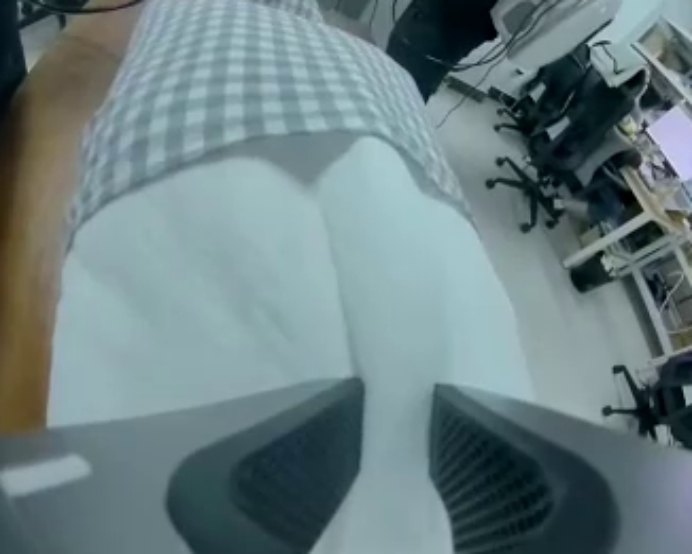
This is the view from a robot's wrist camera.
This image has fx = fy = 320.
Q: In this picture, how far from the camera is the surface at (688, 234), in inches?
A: 68.9 inches.
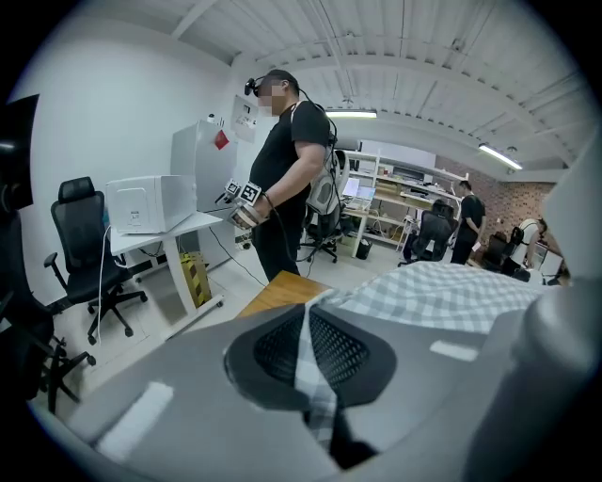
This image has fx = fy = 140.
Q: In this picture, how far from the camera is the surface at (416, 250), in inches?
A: 71.4 inches.
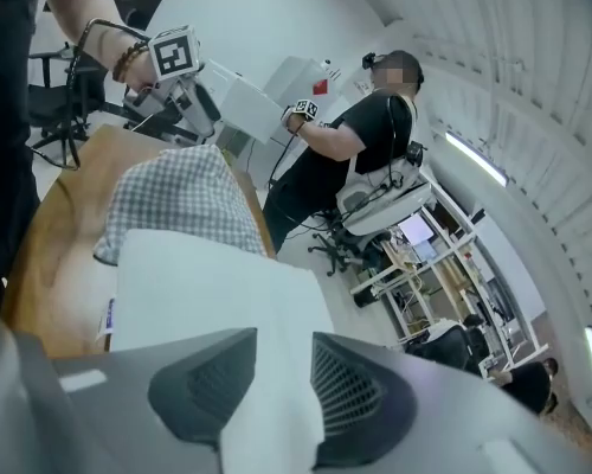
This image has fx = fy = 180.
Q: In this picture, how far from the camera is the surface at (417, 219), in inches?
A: 103.9 inches.
